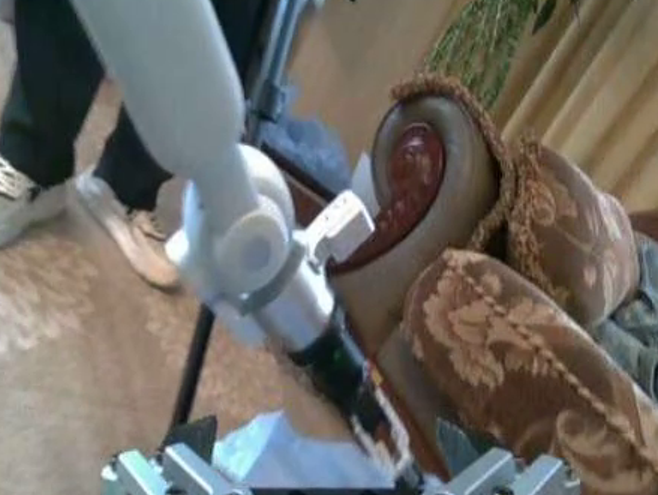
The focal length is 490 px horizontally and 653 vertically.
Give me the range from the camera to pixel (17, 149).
0.823 m from the camera.
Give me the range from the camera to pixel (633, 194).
2.352 m from the camera.
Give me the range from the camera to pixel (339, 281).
1.197 m from the camera.
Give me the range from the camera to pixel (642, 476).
0.699 m from the camera.
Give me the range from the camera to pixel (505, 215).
1.039 m from the camera.
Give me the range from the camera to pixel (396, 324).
1.087 m from the camera.
